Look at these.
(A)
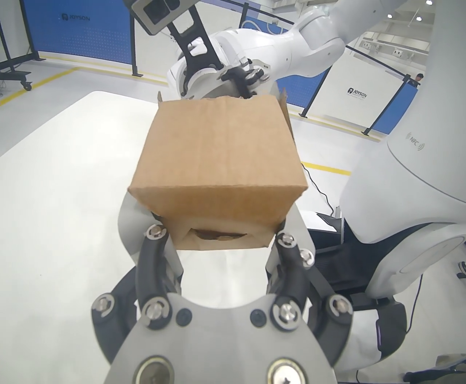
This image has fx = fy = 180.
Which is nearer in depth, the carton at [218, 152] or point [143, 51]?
Looks like the carton at [218, 152].

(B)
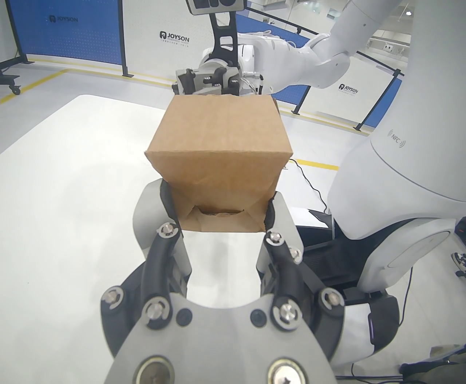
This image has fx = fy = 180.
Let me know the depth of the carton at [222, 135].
The carton at [222, 135] sits about 0.09 m away.

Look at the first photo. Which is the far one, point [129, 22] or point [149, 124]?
The more distant is point [129, 22].

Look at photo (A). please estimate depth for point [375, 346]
Its depth is about 0.47 m.

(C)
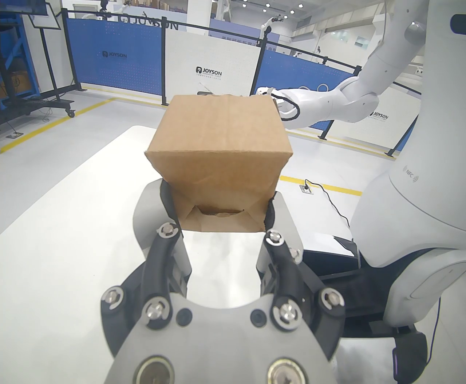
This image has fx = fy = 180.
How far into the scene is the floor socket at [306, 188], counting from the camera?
Close to 1.78 m.

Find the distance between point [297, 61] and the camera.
2.46 m, roughly.

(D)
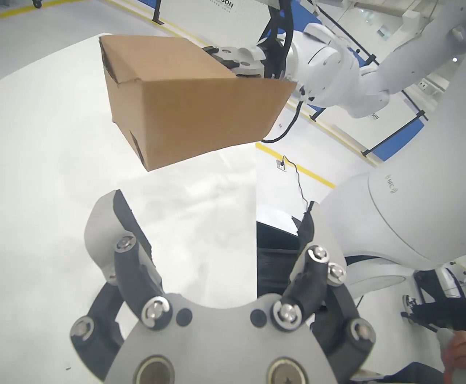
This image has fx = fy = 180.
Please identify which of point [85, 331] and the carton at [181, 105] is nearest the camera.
That would be point [85, 331].

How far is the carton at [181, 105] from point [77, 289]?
The distance is about 0.25 m.

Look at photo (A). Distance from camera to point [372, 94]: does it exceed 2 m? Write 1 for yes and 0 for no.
1

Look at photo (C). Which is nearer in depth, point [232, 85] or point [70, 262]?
Point [70, 262] is closer.

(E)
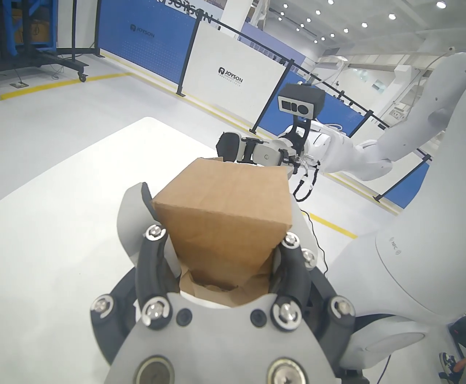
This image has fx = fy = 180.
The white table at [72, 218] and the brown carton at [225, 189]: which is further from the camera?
The white table is further.

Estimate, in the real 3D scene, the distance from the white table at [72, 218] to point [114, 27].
They're about 3.72 m apart.

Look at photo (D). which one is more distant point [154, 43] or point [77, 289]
Point [77, 289].

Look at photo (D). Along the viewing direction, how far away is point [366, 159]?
3.33 m or so.

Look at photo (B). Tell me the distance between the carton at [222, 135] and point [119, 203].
~0.31 m

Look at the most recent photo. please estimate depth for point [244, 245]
The camera is 0.10 m from point [244, 245].

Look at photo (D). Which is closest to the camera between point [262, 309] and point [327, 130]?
Point [262, 309] is in front.

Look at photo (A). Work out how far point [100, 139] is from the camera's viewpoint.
0.42 m, roughly.

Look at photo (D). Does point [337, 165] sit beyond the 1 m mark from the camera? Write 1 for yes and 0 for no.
1

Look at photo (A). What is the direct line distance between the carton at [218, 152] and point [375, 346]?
approx 0.77 m

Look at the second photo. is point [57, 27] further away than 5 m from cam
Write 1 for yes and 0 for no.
0

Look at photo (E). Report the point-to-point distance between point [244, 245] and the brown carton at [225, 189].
Estimated: 0.03 m.

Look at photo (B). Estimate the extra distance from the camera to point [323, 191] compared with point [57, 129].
About 1.22 m further away.

